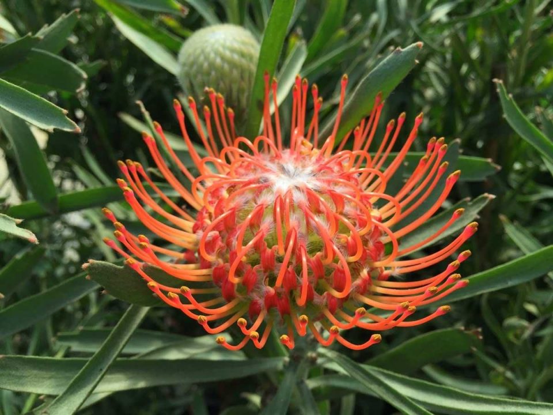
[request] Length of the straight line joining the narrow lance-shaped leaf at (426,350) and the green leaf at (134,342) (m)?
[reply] Roughly 0.097 meters in a straight line.
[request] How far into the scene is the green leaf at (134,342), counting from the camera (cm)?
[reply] It's about 29.5 centimeters away.
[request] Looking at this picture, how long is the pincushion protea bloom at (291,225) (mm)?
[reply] Estimated 110 millimeters.
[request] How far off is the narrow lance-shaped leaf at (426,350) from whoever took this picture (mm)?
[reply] Around 280 millimeters.
